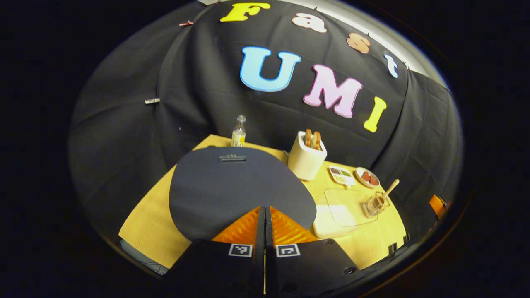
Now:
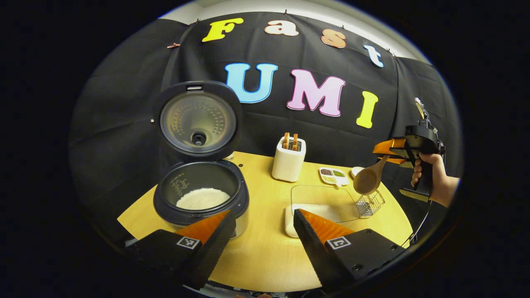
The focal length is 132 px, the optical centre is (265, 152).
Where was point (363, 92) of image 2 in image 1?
[375, 98]
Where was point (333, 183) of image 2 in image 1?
[343, 183]
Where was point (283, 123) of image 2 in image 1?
[295, 117]
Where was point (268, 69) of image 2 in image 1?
[290, 59]
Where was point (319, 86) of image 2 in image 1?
[338, 85]
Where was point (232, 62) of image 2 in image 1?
[251, 45]
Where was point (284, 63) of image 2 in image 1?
[307, 56]
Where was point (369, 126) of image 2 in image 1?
[374, 130]
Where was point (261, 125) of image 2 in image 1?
[274, 116]
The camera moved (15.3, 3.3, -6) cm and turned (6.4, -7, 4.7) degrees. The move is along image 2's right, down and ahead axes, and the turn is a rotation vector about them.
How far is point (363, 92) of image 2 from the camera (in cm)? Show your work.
Same point in image 1: (375, 98)
Lens distortion: too large to triangulate
Estimated depth ~ 65.3 cm
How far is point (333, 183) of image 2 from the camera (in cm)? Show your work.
Same point in image 1: (343, 183)
Lens distortion: too large to triangulate
Estimated depth ~ 56.1 cm
